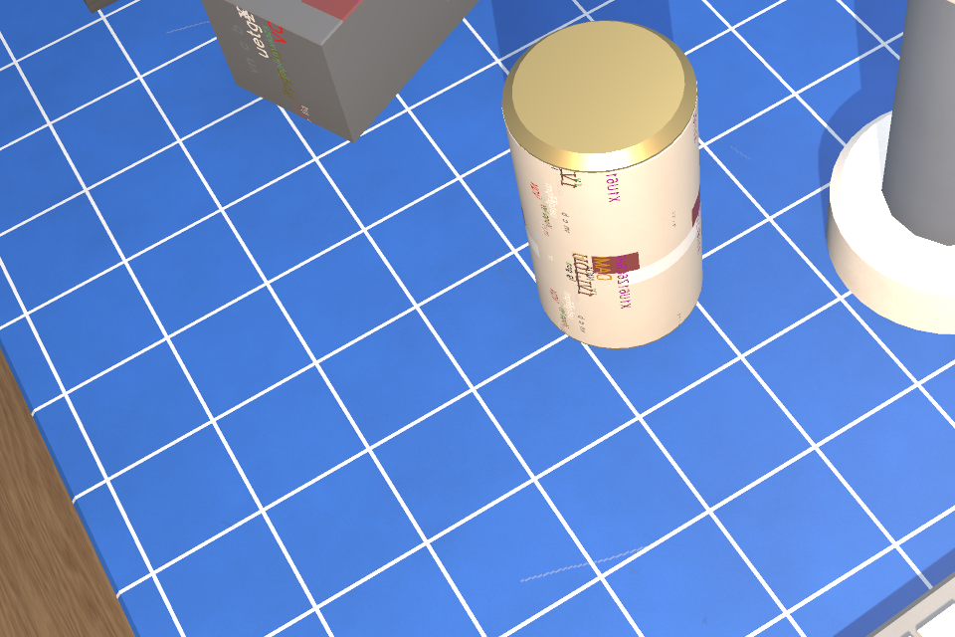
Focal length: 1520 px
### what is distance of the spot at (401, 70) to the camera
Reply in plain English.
From the lens, the spot at (401, 70) is about 677 mm away.

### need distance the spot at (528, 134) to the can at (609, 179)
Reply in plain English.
The spot at (528, 134) and the can at (609, 179) are 31 mm apart.

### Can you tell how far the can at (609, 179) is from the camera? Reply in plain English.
The distance from the camera to the can at (609, 179) is 501 mm.

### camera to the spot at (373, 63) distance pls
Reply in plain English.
The spot at (373, 63) has a depth from the camera of 656 mm.

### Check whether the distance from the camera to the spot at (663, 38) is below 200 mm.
No.

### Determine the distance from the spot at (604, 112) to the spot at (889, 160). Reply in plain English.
The real-world distance between the spot at (604, 112) and the spot at (889, 160) is approximately 121 mm.

